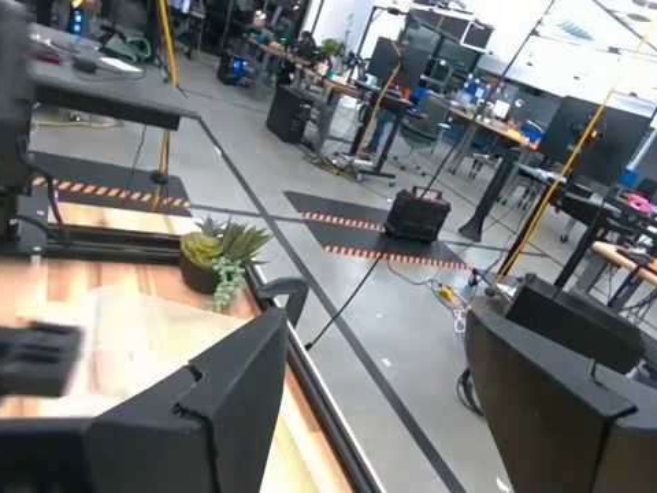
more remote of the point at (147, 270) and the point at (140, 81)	The point at (140, 81)
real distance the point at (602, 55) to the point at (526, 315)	3.75 meters
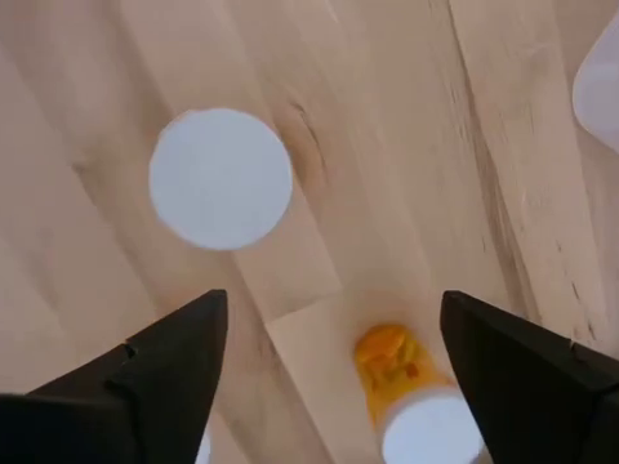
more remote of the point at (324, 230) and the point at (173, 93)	The point at (324, 230)
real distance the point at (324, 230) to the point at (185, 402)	0.14 meters
